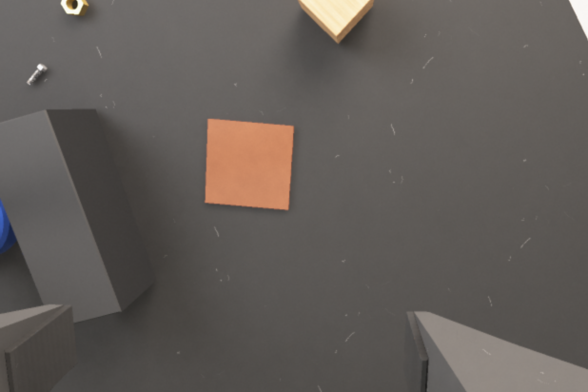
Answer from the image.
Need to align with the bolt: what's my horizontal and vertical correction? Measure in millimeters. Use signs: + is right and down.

(-237, -87)

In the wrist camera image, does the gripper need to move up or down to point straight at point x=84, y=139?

up

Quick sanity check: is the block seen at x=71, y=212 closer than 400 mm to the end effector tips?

yep

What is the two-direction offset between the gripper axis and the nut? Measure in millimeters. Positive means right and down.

(-203, -145)

